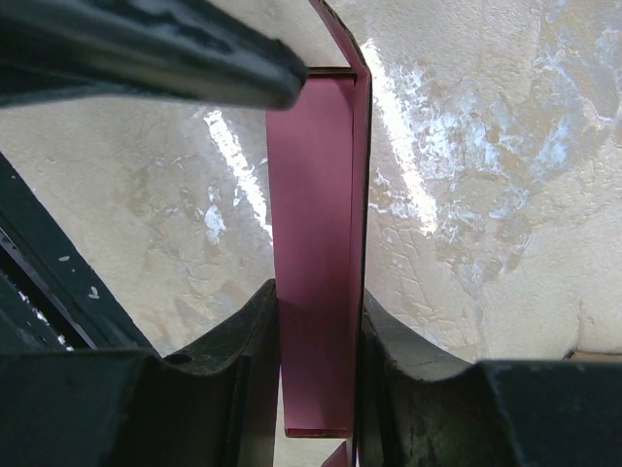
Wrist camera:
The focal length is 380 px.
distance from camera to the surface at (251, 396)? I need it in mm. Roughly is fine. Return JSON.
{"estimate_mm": 70}
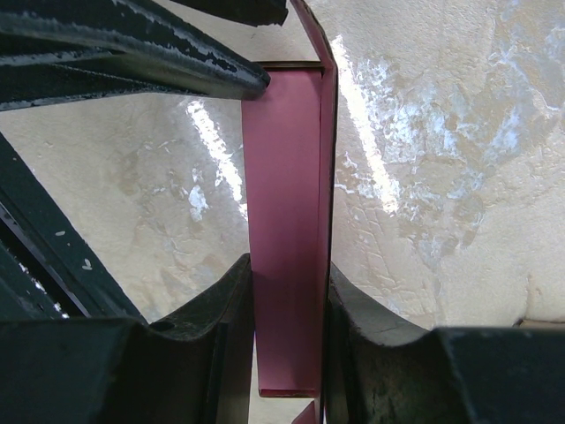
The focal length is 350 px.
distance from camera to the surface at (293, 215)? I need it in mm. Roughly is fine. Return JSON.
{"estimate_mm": 113}
